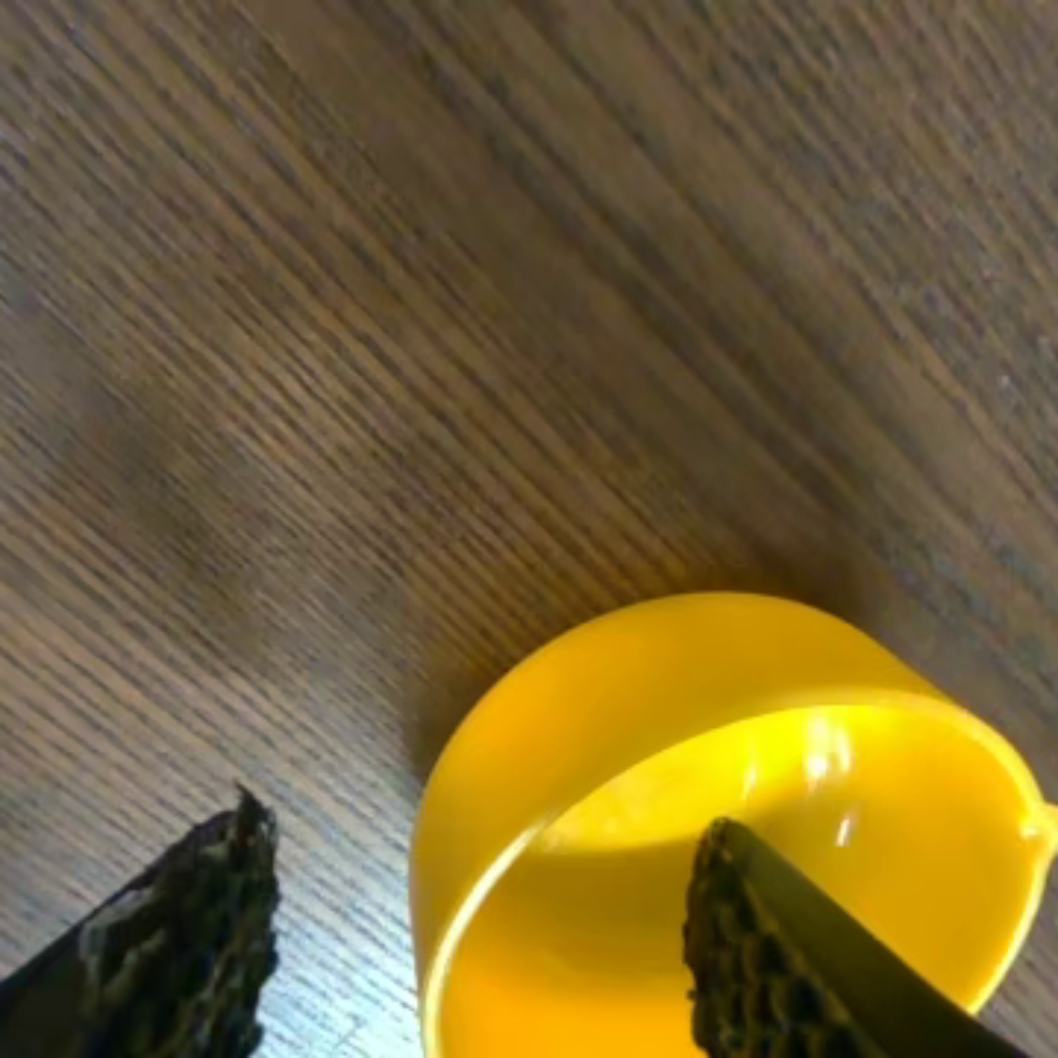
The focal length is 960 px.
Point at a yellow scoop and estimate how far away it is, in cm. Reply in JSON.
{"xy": [715, 706], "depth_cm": 8.1}
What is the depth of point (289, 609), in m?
0.110
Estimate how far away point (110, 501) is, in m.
0.103
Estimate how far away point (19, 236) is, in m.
0.095
